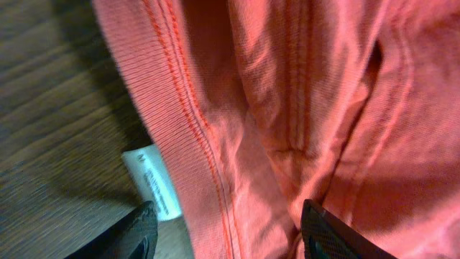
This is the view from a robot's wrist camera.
The overall length of the white care label works out to 1.3 inches.
